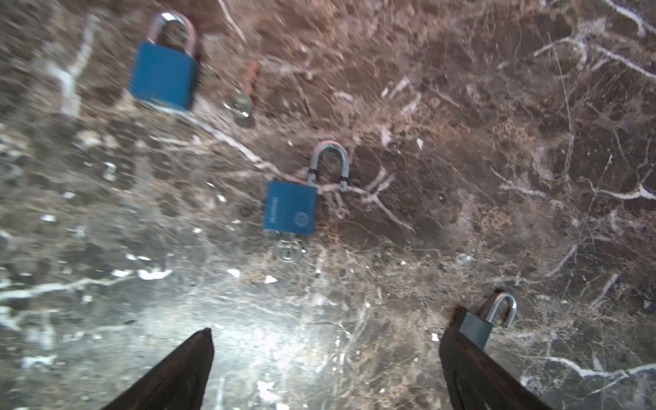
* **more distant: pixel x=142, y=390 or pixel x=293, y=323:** Pixel x=293, y=323
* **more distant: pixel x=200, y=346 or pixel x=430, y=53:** Pixel x=430, y=53
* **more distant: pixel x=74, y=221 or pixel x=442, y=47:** Pixel x=442, y=47
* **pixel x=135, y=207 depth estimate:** 0.171 meters
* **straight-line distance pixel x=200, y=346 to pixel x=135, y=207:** 0.138 meters
